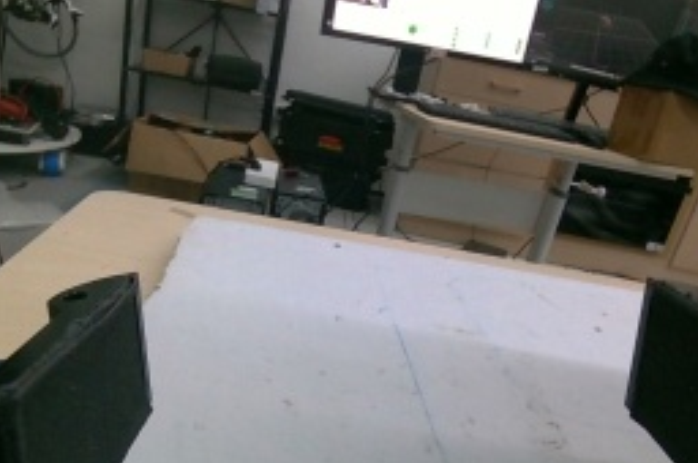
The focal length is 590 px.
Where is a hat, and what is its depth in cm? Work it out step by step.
Position in the image: (685, 66)
Endpoints: (679, 92), (694, 36)
Size in the image = √((694 - 679)² + (92 - 36)²) = 58 px
Real size ≈ 15.9 cm
Distance from the camera = focal length × real size / size in the image = 590 × 15.9 / 58 = 161.7 cm
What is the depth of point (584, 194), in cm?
270.0
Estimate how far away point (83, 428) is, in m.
0.075
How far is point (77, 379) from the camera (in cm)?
7.4
